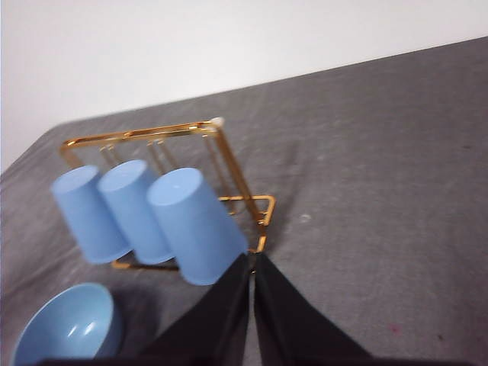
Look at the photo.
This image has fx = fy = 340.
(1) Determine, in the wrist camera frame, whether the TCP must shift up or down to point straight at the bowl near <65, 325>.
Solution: down
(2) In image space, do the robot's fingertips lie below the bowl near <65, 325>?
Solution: no
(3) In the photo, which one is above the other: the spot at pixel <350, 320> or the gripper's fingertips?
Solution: the gripper's fingertips
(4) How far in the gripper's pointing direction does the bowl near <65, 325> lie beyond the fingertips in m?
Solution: 0.217 m
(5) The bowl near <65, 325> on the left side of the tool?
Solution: yes
